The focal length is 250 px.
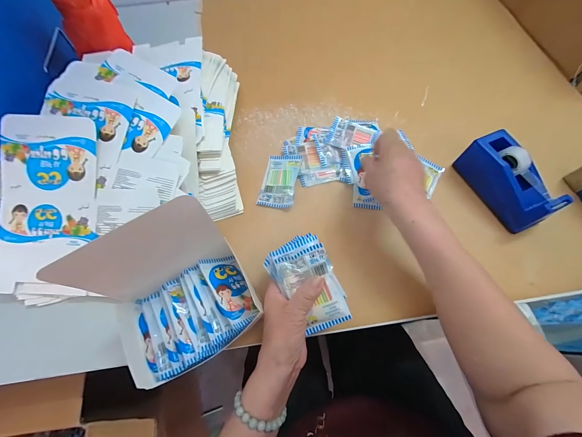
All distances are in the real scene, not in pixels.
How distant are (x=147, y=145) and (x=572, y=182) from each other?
2.294 ft

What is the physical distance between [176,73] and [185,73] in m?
0.018

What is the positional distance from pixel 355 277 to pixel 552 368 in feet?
0.755

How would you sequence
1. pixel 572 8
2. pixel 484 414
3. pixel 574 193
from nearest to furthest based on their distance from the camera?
pixel 484 414 → pixel 574 193 → pixel 572 8

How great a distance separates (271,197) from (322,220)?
98 millimetres

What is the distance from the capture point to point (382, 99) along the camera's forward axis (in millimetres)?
547

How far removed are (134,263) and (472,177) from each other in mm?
512

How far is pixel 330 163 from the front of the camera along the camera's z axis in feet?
1.472

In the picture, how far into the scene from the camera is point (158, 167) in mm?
374

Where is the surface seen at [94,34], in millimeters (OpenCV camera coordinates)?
(-377, -352, 480)

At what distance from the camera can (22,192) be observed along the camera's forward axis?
0.374 meters

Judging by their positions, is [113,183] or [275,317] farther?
[113,183]

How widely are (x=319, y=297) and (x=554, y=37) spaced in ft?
2.640

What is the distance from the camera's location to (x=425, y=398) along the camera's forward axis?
48.5 centimetres

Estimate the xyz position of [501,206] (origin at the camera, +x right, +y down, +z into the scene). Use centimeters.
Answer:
(33.5, -1.8, 39.8)

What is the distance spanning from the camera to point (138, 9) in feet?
2.220

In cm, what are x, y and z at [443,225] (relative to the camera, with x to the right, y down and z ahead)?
(18.1, 0.9, 29.6)

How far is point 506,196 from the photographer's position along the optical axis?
388mm

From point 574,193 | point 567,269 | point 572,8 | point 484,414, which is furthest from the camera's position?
point 572,8

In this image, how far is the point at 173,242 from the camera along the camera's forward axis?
26.1 cm

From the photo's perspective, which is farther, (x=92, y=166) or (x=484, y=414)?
(x=92, y=166)

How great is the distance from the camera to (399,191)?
0.302m
